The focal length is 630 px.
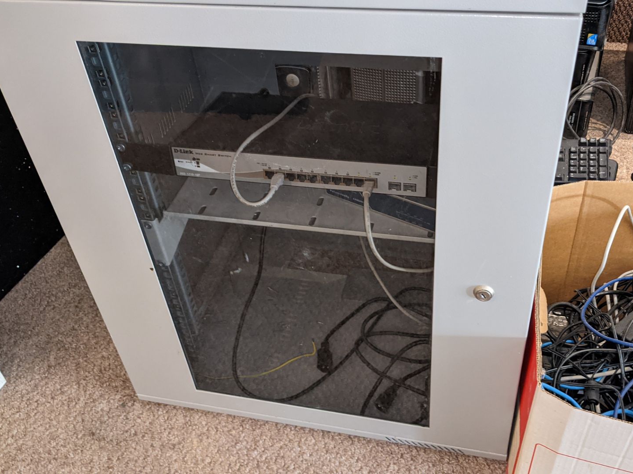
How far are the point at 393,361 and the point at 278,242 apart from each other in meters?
0.23

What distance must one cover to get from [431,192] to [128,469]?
618mm

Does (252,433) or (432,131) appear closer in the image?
(432,131)

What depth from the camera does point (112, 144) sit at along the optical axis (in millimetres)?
674

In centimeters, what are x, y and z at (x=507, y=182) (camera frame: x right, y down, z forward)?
(18, -5, 57)

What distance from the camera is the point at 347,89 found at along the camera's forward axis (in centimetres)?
61

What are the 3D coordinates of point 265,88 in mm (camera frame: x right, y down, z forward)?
(-51, -151, 645)

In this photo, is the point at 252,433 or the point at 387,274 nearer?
the point at 387,274

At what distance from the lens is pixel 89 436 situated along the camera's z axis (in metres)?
0.97

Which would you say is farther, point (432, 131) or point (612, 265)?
point (612, 265)

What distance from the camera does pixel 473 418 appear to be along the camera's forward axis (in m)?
0.82

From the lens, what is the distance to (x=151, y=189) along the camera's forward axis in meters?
0.75

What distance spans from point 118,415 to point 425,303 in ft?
1.80

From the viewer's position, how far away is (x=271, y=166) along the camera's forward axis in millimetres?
675

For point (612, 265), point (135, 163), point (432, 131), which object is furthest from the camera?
point (612, 265)

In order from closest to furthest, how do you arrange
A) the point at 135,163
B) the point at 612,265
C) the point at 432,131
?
the point at 432,131 → the point at 135,163 → the point at 612,265

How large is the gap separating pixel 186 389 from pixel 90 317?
31 cm

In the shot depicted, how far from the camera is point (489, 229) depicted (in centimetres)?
61

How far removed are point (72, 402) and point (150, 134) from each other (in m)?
0.54

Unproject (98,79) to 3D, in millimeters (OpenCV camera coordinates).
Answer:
(-216, -157, 640)

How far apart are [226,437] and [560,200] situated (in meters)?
0.59

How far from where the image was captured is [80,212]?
75 cm

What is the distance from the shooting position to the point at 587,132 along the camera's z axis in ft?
3.60
